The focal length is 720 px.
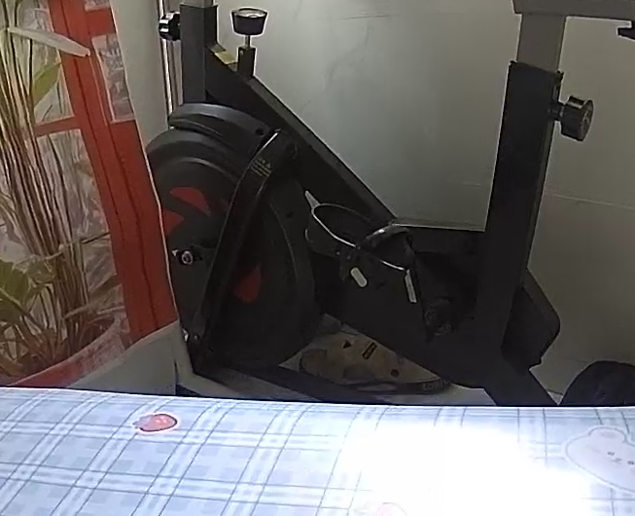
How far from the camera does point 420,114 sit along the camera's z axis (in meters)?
1.38

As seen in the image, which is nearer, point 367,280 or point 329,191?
point 367,280

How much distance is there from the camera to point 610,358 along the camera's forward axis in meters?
1.28

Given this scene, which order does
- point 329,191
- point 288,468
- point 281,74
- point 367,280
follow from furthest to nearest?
point 281,74 > point 329,191 > point 367,280 > point 288,468

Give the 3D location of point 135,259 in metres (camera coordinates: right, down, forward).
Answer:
(-0.315, -0.002, 1.252)

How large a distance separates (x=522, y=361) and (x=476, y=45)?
0.57 m

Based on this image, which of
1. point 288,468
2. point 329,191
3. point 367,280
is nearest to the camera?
point 288,468

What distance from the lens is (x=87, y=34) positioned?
1.12 m

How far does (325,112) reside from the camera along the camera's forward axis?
146.6 cm

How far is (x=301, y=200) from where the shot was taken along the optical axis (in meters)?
1.21

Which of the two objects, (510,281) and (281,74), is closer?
(510,281)

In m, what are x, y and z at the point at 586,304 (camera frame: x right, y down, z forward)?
(0.491, 0.066, 1.270)

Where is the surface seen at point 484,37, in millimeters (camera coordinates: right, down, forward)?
(299, -401, 1245)

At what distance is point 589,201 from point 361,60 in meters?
0.51

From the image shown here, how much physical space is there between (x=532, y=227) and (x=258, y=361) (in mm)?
623

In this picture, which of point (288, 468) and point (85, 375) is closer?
point (288, 468)

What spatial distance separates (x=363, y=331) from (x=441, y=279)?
15.3 cm

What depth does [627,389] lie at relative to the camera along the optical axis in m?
1.16

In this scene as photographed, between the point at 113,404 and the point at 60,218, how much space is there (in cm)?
69.0

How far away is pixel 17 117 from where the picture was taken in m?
1.05

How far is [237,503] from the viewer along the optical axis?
388 millimetres

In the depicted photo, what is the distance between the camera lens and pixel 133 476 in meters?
0.42

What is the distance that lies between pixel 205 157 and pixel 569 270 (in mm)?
670
